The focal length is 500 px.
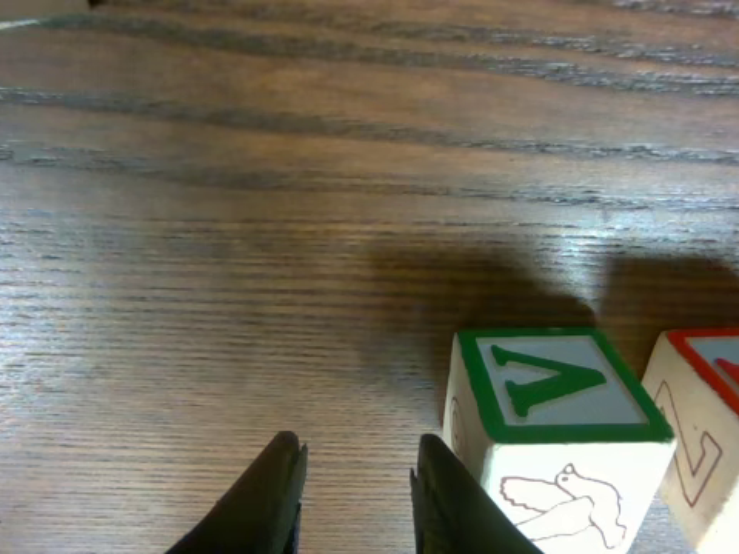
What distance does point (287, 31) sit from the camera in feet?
0.236

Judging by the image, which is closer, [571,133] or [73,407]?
[571,133]

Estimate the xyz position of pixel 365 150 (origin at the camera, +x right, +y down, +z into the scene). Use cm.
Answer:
(-0.1, -2.1, 8.1)

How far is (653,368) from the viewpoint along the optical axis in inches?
4.04

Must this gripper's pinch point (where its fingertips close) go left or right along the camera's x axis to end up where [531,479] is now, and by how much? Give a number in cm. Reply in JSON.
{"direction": "right", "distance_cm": 2.8}

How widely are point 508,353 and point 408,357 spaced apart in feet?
0.068

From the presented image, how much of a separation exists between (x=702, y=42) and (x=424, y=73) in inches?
1.64

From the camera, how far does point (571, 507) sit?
8.3 centimetres

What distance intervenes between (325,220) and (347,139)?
1.5cm

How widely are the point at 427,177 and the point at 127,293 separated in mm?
59

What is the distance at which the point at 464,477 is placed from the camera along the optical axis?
0.074m

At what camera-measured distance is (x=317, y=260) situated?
0.298 feet

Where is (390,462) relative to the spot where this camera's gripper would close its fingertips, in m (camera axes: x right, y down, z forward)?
(0.008, 0.009, 0.024)

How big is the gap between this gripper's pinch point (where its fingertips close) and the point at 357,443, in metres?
0.021

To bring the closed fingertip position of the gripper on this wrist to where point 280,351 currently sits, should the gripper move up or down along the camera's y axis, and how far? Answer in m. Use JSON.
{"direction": "up", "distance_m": 0.019}

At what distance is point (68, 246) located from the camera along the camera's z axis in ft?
0.287

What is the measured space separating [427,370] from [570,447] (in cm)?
3.5

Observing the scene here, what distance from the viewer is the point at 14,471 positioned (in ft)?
0.382

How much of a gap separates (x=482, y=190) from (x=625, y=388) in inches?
1.63

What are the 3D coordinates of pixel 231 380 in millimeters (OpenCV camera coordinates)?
(-29, 22, 105)

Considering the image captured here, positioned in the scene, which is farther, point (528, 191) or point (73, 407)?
point (73, 407)

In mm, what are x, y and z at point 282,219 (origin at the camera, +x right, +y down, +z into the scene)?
(-15, -10, 87)

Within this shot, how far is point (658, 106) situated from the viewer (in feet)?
0.260

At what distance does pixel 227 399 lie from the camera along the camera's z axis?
0.351 feet

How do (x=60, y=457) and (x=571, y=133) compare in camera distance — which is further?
(x=60, y=457)
